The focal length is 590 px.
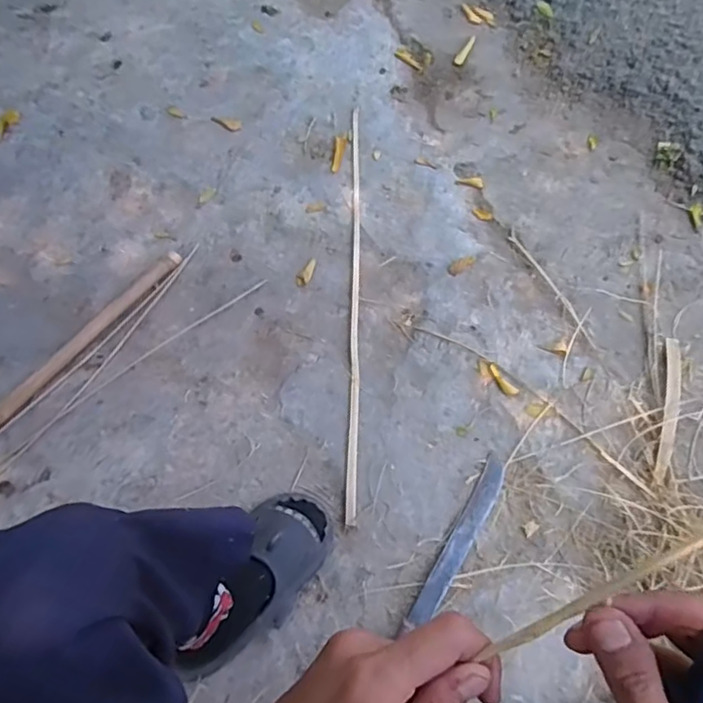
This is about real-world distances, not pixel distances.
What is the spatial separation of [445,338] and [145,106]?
81.1cm

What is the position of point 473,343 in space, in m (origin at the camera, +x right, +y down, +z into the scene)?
(0.218, -0.014, 1.063)

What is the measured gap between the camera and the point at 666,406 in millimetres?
1005

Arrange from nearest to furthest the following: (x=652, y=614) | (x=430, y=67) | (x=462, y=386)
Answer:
(x=652, y=614), (x=462, y=386), (x=430, y=67)

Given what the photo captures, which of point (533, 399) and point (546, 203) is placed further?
point (546, 203)

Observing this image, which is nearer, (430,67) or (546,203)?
(546,203)

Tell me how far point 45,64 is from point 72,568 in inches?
50.64

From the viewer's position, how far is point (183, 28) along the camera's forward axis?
1.365m

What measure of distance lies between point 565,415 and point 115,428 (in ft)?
2.475

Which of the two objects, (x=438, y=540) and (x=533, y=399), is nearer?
(x=438, y=540)

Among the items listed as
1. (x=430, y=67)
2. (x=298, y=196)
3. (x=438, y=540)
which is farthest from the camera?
(x=430, y=67)

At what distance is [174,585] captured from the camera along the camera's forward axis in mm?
548

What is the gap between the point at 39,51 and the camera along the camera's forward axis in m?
1.304

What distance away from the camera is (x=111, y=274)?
1115 millimetres

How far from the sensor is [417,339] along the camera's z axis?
106.6 cm

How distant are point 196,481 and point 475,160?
851 millimetres

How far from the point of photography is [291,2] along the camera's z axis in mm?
1445

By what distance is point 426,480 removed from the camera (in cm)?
95.2

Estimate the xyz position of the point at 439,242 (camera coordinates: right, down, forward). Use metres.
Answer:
(0.171, -0.213, 1.162)

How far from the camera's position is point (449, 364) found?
3.421 feet

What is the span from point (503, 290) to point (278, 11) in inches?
35.14

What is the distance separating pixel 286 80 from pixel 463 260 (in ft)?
1.920

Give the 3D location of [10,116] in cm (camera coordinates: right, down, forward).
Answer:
(-70.5, -48.6, 122.6)
